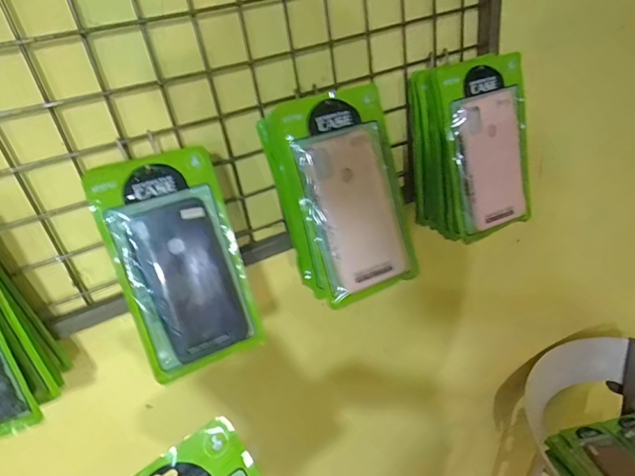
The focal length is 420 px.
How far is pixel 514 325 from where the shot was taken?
1438 millimetres

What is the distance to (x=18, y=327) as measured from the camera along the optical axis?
0.400 meters

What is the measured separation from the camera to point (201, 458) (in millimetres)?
293

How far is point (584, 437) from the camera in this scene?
96.8cm

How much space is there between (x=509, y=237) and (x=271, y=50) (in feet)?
3.151

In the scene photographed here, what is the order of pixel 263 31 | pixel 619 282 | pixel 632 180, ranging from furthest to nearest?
pixel 619 282
pixel 632 180
pixel 263 31

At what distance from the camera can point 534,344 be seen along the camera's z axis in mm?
1474

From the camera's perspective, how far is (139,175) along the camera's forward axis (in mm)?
391

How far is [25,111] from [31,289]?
0.190 meters

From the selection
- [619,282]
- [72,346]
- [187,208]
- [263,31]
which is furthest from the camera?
[619,282]

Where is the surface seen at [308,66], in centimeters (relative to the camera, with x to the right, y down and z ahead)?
(-1.0, -19.9, 48.6)

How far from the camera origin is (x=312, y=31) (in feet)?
1.541

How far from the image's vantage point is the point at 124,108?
42.7cm

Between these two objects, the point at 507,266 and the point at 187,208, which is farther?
the point at 507,266

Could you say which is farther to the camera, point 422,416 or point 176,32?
point 422,416

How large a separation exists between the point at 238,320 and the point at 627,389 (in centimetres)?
114.4

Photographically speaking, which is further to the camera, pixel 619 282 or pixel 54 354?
pixel 619 282

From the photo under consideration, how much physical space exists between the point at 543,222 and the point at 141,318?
0.997 meters

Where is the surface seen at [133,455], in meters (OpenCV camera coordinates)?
(-0.264, 0.312, 0.601)

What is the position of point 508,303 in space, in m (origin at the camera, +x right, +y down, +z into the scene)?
(0.642, 0.221, 1.406)

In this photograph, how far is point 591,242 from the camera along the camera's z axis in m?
1.051

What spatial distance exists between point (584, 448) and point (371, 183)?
0.917 m

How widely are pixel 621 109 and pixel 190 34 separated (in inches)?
20.75
